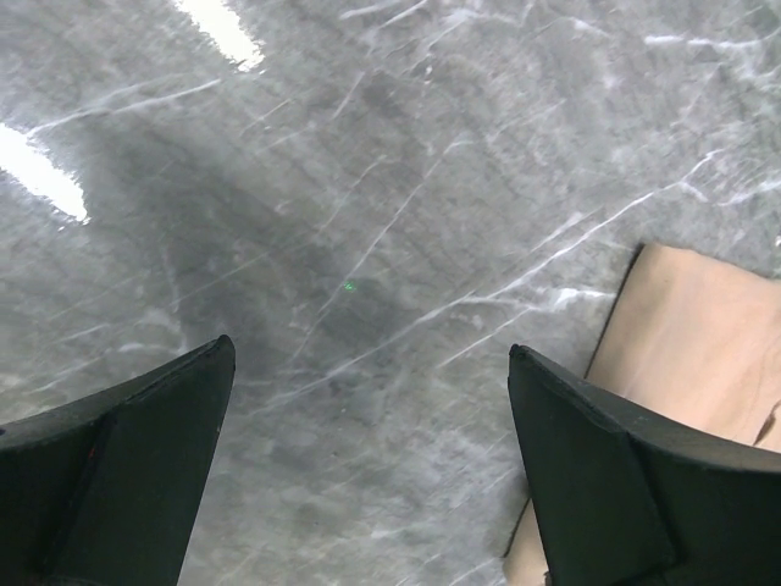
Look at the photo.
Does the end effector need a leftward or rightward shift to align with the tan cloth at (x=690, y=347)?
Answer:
right
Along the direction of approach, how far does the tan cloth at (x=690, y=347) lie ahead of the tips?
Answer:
8.7 centimeters
